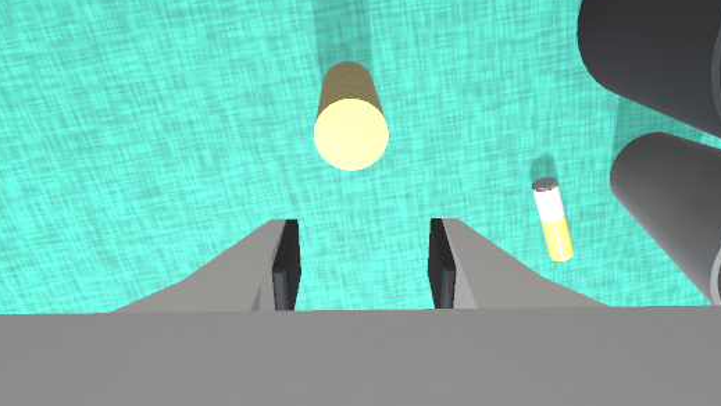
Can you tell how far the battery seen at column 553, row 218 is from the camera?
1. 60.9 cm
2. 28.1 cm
2. 28.1 cm

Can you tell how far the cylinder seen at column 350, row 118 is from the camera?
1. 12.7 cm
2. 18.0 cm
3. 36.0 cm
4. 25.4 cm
2. 18.0 cm

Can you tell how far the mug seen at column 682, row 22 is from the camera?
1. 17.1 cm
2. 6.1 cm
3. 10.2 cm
1. 17.1 cm

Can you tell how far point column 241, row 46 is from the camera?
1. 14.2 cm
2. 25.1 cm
2. 25.1 cm

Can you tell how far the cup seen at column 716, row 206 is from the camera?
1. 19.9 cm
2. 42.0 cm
1. 19.9 cm

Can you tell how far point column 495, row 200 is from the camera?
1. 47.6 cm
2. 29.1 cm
2. 29.1 cm

